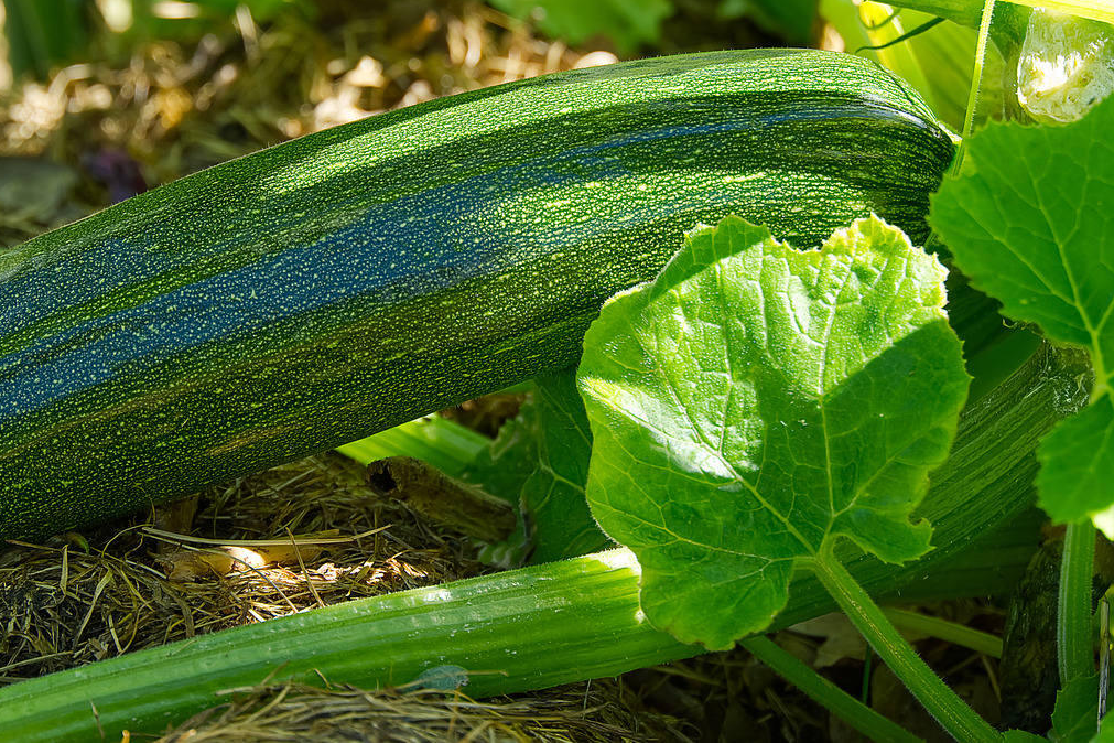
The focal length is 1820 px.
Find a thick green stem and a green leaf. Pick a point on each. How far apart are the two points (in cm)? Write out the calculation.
Thick green stem: pixel (530, 604), depth ≈ 43.0 cm
Green leaf: pixel (767, 415), depth ≈ 40.1 cm
Difference across the image ≈ 7.0 cm
Depth difference = 43.0 - 40.1 = 2.9 cm
Straight-line distance = √(difference across the image² + depth difference²) = √(7.0² + 2.9²) = 7.6 cm
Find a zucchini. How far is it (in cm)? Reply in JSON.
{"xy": [301, 299], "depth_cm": 45.9}
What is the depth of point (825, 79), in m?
0.483
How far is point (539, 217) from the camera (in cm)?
46.2
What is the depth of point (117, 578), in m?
0.469
